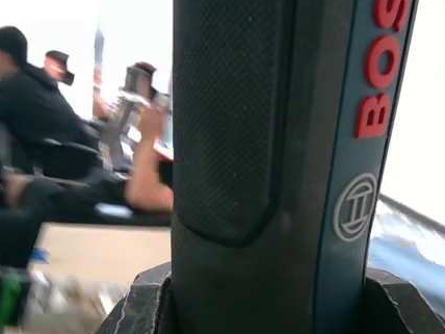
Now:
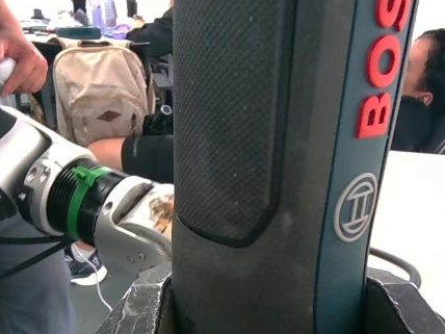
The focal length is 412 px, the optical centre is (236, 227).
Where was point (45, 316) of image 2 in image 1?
out of view
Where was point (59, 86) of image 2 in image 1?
out of view
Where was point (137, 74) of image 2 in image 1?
out of view
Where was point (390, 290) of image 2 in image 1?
on the gripper
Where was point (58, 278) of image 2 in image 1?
out of view
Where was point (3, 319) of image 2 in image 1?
out of view
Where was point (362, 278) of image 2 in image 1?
on the gripper
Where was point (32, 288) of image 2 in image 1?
out of view
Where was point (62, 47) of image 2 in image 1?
out of view
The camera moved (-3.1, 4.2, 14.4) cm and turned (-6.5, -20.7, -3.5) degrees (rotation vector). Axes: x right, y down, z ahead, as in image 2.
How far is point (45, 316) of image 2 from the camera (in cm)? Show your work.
Match in image 1: out of view, so can't triangulate
Estimated depth ~ 81.9 cm
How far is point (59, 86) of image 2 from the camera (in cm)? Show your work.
Match in image 1: out of view, so can't triangulate
Estimated depth ~ 110.0 cm
